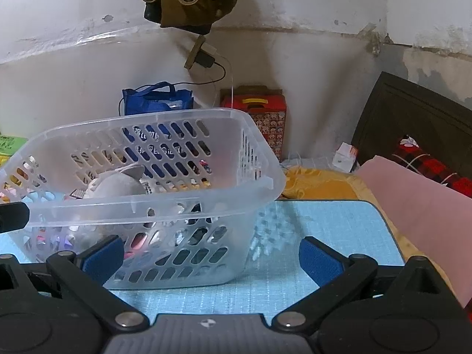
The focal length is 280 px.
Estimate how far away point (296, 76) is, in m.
1.002
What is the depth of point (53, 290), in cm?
7.5
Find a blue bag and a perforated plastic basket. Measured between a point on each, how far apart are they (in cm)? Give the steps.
Blue bag: pixel (148, 100), depth ≈ 86.4 cm
Perforated plastic basket: pixel (212, 170), depth ≈ 34.7 cm
Offset in the image plane ≈ 31.7 cm
Depth offset = 86.4 - 34.7 = 51.7 cm
Straight-line distance = √(offset in the image plane² + depth offset²) = √(31.7² + 51.7²) = 60.6 cm
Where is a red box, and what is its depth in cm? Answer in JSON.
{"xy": [267, 110], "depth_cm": 100.8}
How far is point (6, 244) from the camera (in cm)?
29.3
